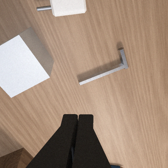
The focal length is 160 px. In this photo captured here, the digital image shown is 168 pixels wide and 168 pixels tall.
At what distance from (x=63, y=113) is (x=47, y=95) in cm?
4.3

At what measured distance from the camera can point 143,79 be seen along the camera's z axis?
250mm

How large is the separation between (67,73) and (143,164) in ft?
0.93

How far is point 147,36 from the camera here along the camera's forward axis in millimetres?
218

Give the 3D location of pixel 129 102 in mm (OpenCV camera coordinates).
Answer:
(79, 32, 269)

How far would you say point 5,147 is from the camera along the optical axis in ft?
0.97

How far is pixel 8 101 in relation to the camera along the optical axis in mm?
250

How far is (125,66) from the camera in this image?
228mm

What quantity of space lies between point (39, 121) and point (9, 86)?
0.368ft

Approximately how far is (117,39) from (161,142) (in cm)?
24.5

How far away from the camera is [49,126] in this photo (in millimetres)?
280

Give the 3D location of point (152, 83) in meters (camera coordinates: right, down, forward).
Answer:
(0.113, -0.001, 0.255)

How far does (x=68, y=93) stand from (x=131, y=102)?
0.361 feet

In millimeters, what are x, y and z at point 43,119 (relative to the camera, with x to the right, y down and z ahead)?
(-68, 60, 271)

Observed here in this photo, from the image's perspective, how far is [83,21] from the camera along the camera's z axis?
7.99 inches

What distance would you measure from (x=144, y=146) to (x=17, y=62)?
0.972ft

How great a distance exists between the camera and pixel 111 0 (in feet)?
0.64

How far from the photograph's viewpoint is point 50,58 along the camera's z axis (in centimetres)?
21.4

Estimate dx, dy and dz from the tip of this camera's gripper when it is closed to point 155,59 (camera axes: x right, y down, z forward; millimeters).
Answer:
(112, -64, 125)
